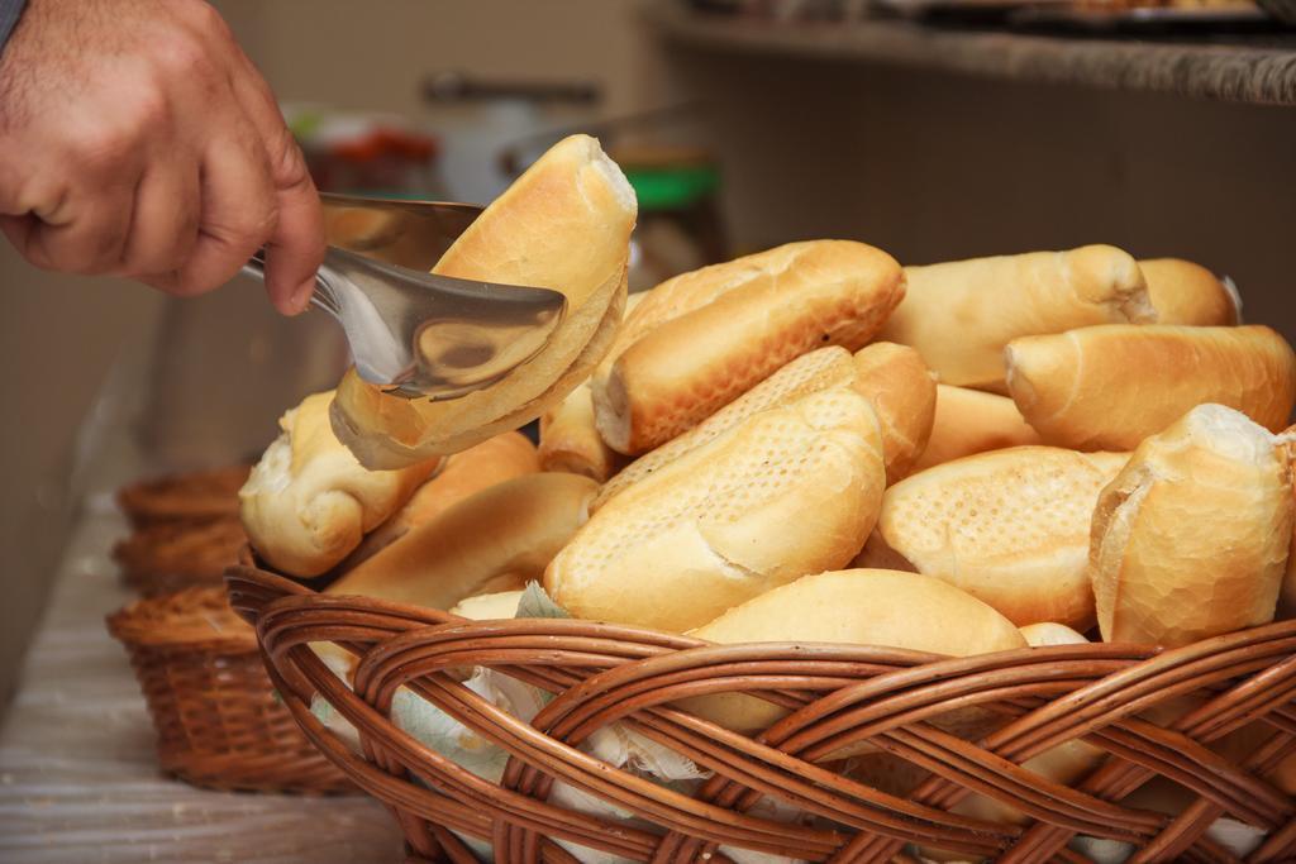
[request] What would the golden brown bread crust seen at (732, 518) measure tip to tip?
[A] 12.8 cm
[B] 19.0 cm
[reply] A
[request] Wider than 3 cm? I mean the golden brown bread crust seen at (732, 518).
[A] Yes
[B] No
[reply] A
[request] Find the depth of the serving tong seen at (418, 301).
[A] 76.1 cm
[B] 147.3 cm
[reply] A
